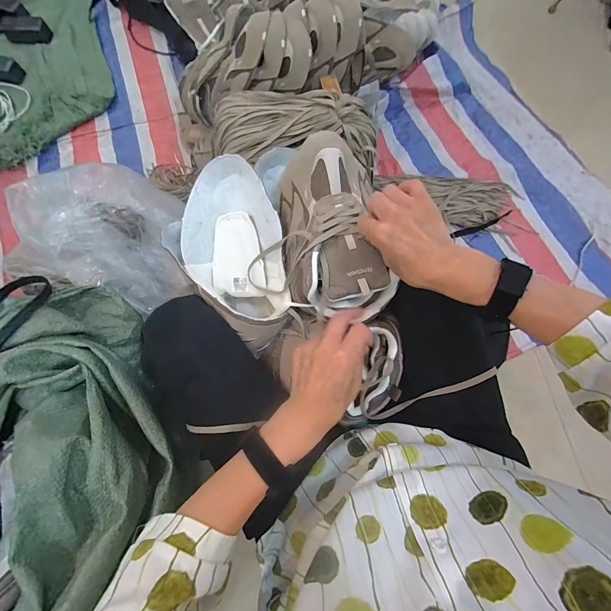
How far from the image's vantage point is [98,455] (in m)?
0.348

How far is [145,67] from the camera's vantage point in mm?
996

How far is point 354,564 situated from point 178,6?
917mm

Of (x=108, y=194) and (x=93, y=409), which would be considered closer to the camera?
(x=93, y=409)

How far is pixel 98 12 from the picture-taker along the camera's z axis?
1023 mm

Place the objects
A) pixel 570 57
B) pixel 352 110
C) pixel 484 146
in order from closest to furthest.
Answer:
pixel 352 110, pixel 484 146, pixel 570 57

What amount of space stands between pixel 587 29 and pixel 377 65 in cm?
94.6

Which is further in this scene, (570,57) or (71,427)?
(570,57)

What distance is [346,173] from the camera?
1.414ft

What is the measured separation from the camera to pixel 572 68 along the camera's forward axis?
3.726 feet

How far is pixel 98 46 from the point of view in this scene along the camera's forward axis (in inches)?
39.66

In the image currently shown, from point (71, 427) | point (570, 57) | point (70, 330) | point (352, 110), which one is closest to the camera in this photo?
point (71, 427)

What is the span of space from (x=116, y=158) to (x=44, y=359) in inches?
30.54

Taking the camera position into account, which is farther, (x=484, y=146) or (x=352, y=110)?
(x=484, y=146)

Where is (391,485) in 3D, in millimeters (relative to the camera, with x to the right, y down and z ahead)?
(86, 180, 319)

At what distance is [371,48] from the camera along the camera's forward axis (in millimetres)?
653

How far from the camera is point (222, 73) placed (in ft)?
2.079

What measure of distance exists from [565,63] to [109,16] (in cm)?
156.4

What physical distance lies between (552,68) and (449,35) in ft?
1.619

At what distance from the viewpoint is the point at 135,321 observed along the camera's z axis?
0.514 metres

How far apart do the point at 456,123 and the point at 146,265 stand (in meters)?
0.962

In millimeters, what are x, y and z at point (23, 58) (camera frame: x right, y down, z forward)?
(-860, -755, 975)

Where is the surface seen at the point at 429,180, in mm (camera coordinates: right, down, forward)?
(346, -350, 893)
